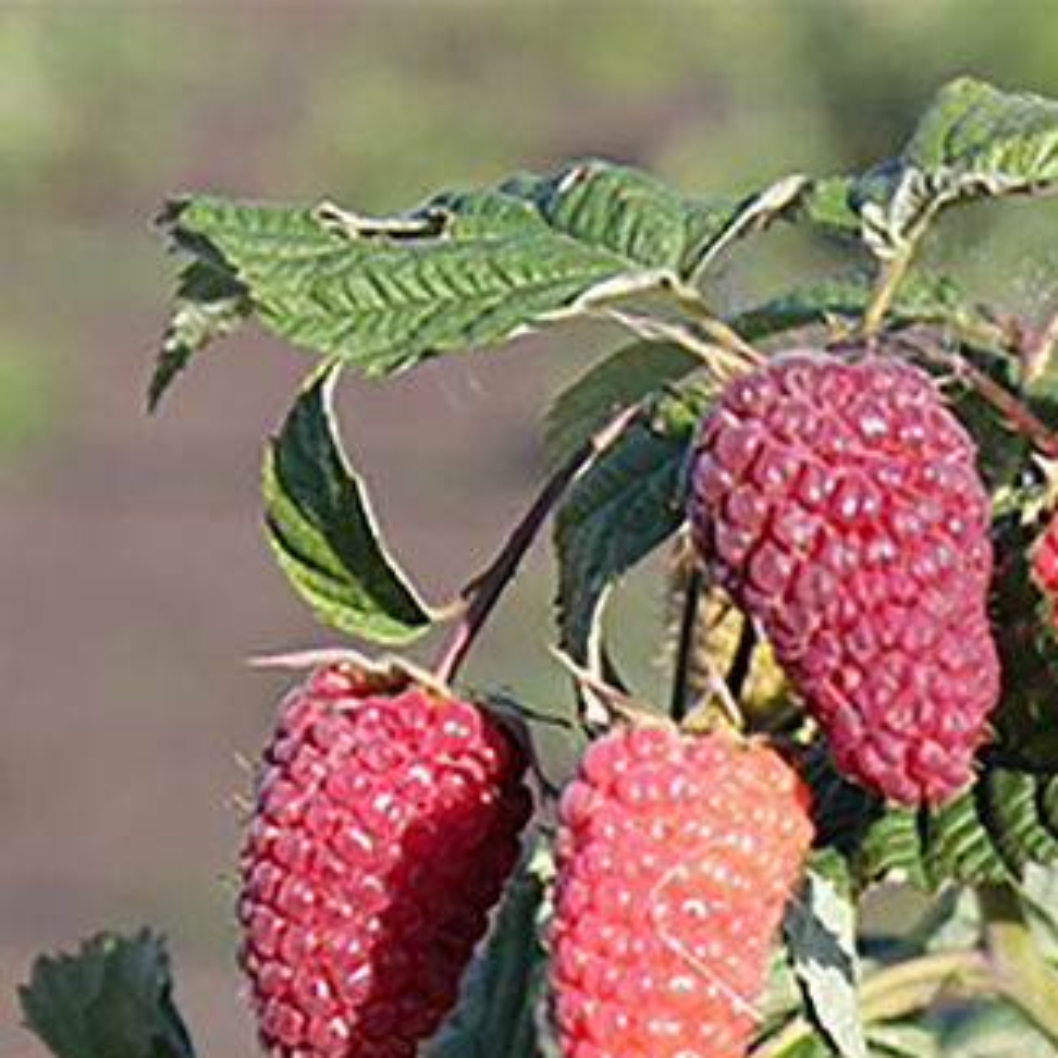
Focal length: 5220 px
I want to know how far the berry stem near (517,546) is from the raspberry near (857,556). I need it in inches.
about 1.3 inches

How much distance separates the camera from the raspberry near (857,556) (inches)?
about 15.9 inches

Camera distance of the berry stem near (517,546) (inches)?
about 16.5 inches

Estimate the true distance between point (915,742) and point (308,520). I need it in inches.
about 2.8 inches

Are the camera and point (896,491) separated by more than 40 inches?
nope

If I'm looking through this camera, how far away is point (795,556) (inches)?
about 16.0 inches

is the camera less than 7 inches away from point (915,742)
nope

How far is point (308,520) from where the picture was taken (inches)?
about 17.7 inches

